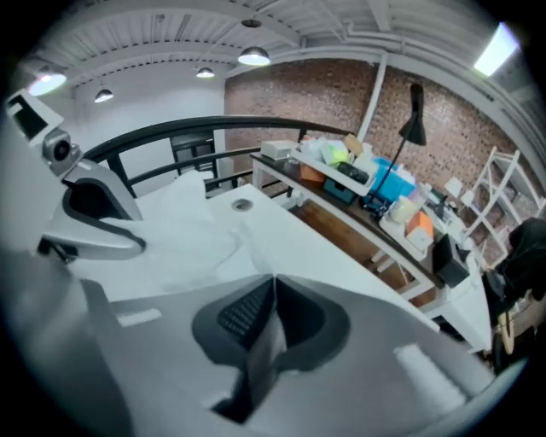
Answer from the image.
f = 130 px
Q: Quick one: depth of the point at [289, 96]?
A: 246.9 cm.
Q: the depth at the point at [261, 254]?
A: 27.4 cm.
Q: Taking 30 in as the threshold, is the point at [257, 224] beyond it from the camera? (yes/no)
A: No.
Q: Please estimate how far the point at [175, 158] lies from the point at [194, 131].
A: 585.4 cm.
